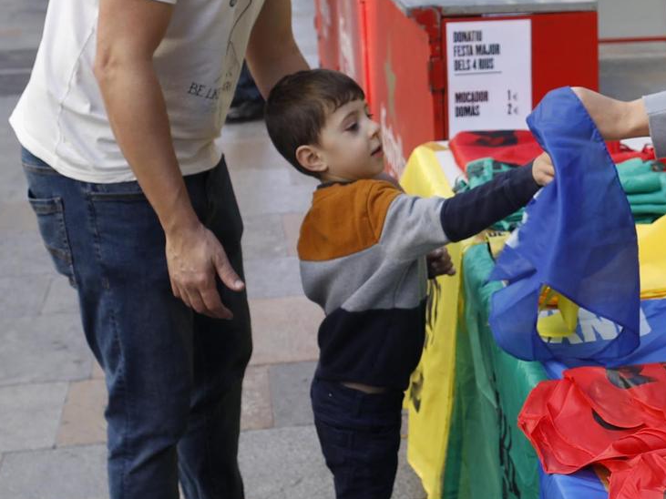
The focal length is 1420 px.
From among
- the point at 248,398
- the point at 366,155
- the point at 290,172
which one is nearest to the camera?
the point at 366,155

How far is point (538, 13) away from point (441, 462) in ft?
6.12

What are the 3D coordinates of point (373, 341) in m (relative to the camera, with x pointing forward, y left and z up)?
(3.02, -0.09, -0.19)

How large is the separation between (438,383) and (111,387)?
970mm

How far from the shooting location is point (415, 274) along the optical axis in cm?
301

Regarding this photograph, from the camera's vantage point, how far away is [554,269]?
2.56 m

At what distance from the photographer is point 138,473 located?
315 centimetres

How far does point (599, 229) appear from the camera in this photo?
2559 millimetres

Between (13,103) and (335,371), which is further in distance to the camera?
(13,103)

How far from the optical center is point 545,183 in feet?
8.49

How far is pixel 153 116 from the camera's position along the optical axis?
277 cm

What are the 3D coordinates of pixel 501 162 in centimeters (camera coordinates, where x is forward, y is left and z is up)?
(391, -47, 24)

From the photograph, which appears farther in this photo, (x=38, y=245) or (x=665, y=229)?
(x=38, y=245)

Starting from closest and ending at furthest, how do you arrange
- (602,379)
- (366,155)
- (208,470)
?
(602,379) → (366,155) → (208,470)

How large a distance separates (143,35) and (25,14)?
41.5 ft

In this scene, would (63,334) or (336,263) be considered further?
(63,334)

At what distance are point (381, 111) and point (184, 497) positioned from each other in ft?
11.6

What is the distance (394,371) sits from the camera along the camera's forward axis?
306 cm

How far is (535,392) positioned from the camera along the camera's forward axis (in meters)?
2.50

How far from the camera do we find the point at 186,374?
314 centimetres

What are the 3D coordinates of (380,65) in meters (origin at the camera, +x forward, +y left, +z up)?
(7.01, -0.24, 0.91)

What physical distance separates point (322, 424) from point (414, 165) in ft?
5.15

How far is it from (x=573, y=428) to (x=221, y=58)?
46.0 inches
